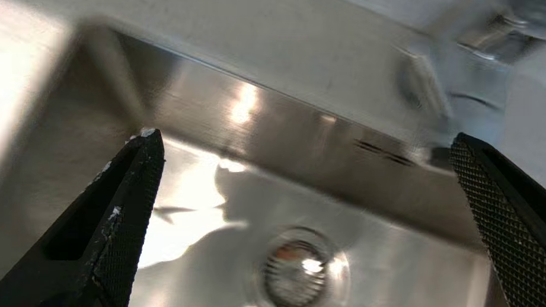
### Q: distance between the point at (181, 115) and the point at (457, 304)? [centimetres]
41.5 cm

### Please give distance of the point at (222, 251) from the point at (75, 32). [centimetres]
28.9 cm

### In three-dimensional space, how far apart are the point at (350, 255) and the point at (468, 299)? [centimetres]
16.7 cm

